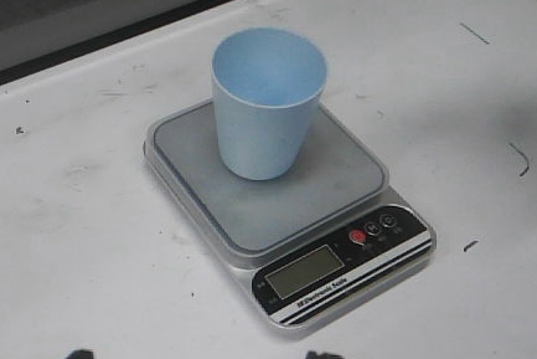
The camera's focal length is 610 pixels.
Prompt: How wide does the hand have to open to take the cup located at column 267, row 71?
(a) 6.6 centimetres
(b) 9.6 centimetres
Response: (a) 6.6 centimetres

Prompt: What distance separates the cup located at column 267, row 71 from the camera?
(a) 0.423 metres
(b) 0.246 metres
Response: (a) 0.423 metres

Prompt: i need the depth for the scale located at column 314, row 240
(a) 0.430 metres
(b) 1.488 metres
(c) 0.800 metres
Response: (a) 0.430 metres

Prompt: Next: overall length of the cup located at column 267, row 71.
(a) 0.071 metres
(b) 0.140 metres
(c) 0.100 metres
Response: (c) 0.100 metres

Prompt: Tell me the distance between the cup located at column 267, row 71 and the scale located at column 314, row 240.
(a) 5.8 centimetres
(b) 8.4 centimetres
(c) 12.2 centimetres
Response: (c) 12.2 centimetres

